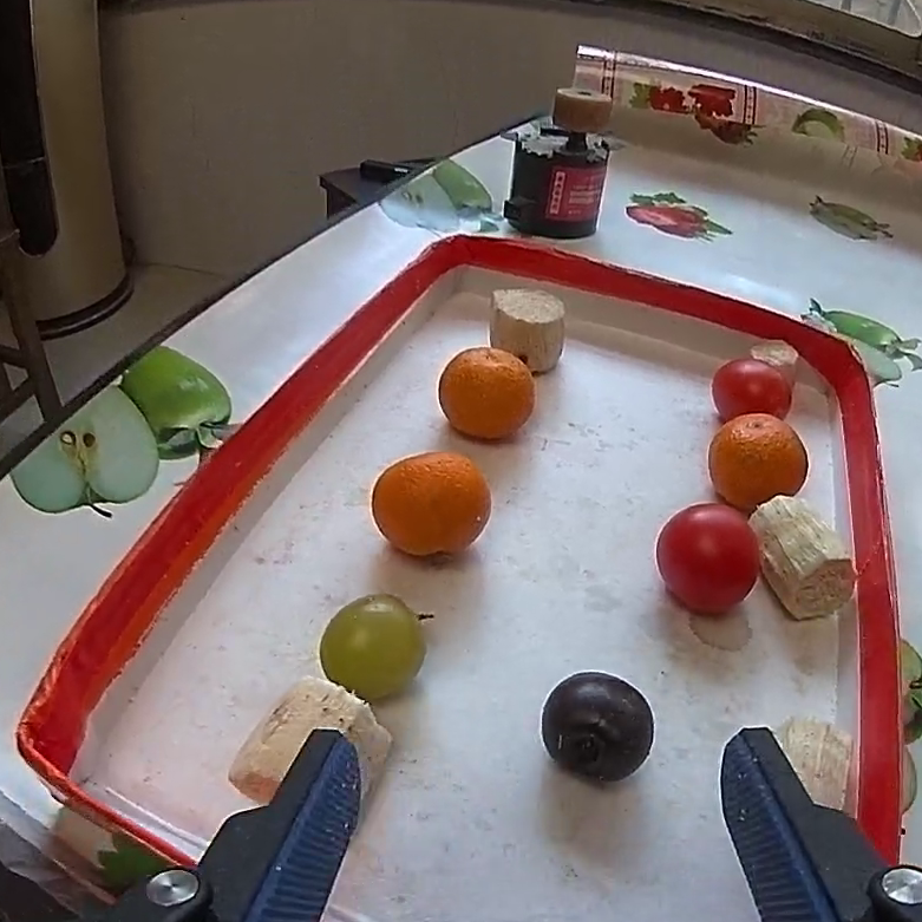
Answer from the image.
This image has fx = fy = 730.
Give me the width of the dark plum, please. Measure in millimetres.
Answer: 28 mm
Which is at less depth: the red-rimmed white tray or the dark plum?
Answer: the dark plum
Give the 3D distance separating the black-and-red jar near column 561, row 188 and the dark plum near column 596, row 727. Measure in millimetres.
Answer: 343 mm
what is distance between the red-rimmed white tray near column 868, row 512 and the green grape near column 372, row 645
Measure in millimetres.
Answer: 178 mm
